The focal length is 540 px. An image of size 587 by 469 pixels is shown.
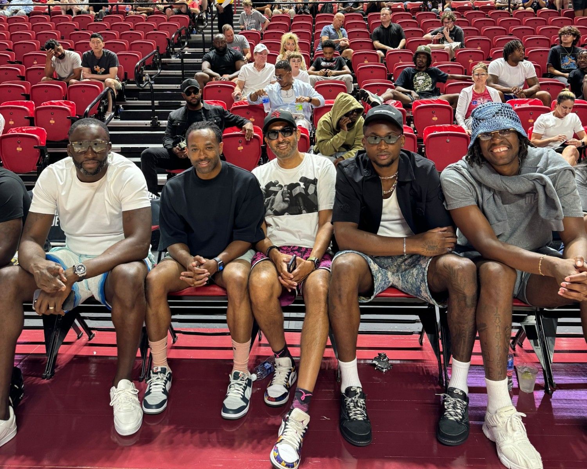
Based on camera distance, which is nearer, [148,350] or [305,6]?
[148,350]

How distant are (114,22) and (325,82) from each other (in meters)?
6.47

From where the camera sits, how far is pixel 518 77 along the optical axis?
6.90 metres

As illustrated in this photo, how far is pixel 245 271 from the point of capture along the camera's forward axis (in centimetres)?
268

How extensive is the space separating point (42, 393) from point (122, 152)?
165 inches

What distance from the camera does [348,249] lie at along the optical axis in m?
2.69

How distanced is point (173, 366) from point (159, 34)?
784 cm

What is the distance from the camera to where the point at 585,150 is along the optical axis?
540 cm

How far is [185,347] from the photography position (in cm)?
323

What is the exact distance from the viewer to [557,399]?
2627mm

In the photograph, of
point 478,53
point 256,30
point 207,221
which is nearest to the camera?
point 207,221

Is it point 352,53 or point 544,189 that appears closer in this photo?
point 544,189

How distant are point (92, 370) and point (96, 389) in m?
0.21

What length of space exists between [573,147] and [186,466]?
4163mm

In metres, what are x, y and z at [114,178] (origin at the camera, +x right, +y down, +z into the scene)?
(-0.94, -0.29, 2.82)

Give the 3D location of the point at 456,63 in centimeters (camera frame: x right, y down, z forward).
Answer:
(235, -247, 777)

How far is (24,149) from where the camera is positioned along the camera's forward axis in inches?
222

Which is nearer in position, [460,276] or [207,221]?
[460,276]

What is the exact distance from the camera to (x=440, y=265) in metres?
2.50

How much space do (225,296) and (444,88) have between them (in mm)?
5335

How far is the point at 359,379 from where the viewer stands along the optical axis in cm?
280

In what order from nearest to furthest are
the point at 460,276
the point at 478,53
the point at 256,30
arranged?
the point at 460,276, the point at 478,53, the point at 256,30

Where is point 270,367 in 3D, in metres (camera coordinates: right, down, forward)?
(-0.12, 0.72, 2.91)
